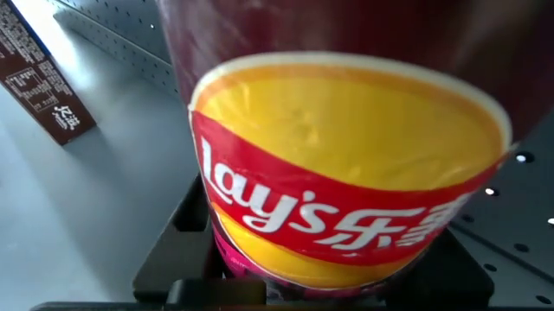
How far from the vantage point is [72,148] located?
1.067 feet

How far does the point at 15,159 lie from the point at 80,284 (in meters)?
0.202

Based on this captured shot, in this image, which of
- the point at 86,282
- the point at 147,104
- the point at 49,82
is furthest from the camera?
the point at 147,104

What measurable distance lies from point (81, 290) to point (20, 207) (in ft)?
0.417

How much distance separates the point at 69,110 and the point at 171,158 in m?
0.125

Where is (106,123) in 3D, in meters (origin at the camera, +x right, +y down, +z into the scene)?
(-0.207, -0.039, 0.344)

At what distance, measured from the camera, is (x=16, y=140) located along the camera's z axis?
0.343 meters

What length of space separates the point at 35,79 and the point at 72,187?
0.109m

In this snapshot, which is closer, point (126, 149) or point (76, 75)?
point (126, 149)

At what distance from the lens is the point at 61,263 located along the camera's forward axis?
232mm

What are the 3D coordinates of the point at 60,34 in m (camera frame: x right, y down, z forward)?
(-0.360, -0.203, 0.470)

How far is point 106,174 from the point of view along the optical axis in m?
0.295

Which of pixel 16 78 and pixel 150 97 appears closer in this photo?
pixel 16 78

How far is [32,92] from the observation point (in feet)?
0.876

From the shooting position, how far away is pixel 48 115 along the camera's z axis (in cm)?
28.8

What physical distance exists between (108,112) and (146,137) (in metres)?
0.074

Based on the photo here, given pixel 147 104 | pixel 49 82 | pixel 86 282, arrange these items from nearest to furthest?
1. pixel 86 282
2. pixel 49 82
3. pixel 147 104

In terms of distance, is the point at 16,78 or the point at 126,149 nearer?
the point at 16,78

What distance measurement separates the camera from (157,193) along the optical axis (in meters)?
0.273

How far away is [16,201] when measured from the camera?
28.0 centimetres

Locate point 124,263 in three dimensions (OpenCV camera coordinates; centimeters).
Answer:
(-12.2, 8.8, 22.8)

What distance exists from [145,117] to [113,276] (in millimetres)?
191

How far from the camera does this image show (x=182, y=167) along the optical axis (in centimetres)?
29.3
